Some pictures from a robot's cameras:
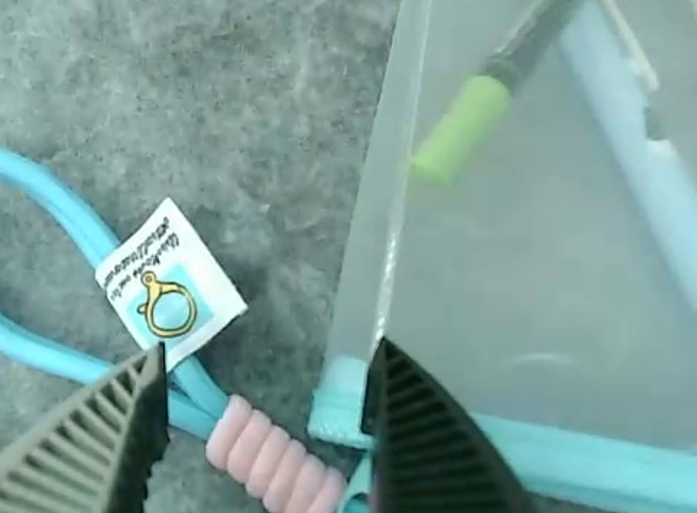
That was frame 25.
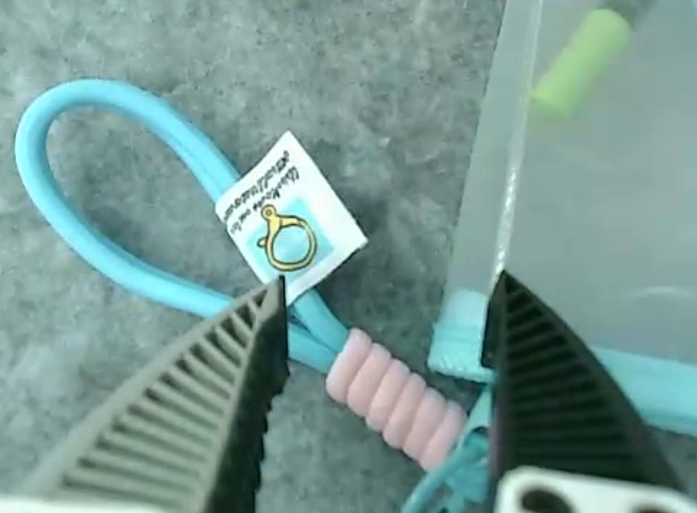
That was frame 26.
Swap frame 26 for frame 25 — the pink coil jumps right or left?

left

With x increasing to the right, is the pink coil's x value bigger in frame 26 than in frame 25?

yes

